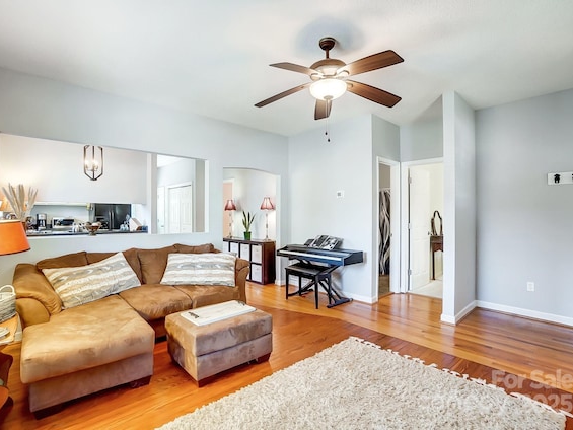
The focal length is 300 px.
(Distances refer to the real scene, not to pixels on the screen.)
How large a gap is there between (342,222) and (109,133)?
11.1 ft

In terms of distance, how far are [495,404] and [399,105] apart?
3315 millimetres

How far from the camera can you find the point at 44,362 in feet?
5.56

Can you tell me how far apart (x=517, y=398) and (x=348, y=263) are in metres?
2.19

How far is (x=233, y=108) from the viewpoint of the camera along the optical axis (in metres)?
3.91

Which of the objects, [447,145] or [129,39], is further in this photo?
[447,145]

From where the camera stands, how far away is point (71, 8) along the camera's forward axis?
6.48 ft

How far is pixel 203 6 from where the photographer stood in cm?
199

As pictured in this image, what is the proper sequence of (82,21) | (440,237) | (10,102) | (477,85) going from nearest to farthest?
1. (82,21)
2. (10,102)
3. (477,85)
4. (440,237)

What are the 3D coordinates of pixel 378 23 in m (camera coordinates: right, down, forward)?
(0.67, -1.41, 2.23)

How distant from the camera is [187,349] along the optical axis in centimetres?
220

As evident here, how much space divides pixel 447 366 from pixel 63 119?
14.4ft

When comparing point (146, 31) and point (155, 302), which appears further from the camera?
point (155, 302)

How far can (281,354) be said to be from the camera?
269cm

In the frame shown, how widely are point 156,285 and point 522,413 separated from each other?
325cm

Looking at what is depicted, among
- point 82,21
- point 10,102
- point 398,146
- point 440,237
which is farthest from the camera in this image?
point 440,237

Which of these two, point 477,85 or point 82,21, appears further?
point 477,85

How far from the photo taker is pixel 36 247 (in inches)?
115

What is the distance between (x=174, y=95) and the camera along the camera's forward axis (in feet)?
11.4

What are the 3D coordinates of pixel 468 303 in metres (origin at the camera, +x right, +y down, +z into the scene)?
(2.34, 1.15, 3.98)

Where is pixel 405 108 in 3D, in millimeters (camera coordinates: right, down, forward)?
(1582, -1435, 4082)

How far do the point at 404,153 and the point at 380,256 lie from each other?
2085mm

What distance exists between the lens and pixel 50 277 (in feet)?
8.67
